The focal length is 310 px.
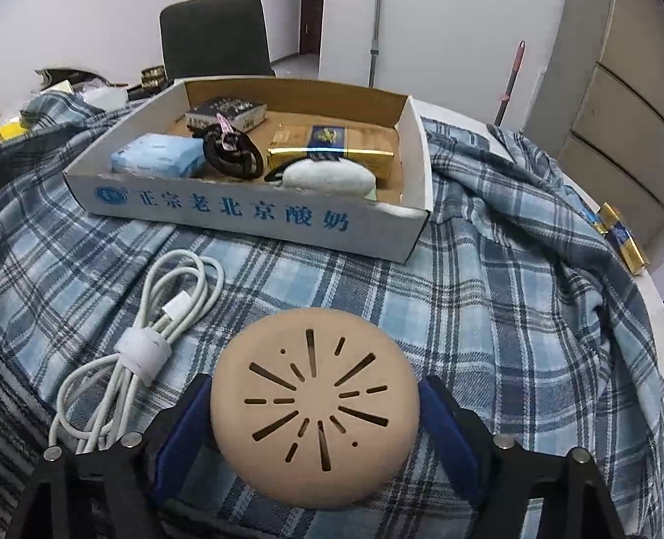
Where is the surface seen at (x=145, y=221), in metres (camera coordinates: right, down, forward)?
(-0.125, -0.035, 0.176)

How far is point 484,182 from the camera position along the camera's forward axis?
0.210m

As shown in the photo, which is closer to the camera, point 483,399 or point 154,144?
point 483,399

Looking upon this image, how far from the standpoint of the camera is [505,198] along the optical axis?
7.69 inches

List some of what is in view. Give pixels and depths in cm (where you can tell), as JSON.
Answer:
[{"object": "plaid cloth", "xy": [488, 288]}, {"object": "black hair tie", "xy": [231, 157]}, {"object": "blue tissue pack", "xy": [157, 157], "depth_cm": 18.0}, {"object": "cardboard tray", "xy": [236, 214], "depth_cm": 15.8}, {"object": "white pouch", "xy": [329, 177], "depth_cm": 14.1}, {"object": "bundled white cable", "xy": [137, 357]}]

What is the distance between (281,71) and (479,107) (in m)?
2.538

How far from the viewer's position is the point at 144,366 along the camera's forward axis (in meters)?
0.102

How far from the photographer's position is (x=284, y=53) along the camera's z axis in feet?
9.930

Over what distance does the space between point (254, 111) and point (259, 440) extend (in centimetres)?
26.4

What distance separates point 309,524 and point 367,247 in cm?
13.7

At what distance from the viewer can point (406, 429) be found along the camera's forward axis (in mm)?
96

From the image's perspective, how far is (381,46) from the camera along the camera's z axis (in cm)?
102.8

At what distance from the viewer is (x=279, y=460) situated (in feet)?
0.276

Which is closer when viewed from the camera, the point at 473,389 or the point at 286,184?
the point at 473,389

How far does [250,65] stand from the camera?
35.86 inches

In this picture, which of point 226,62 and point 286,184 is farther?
point 226,62

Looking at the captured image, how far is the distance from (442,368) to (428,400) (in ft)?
0.121

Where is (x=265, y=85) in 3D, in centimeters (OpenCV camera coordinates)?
(-6.3, -18.8, 26.2)
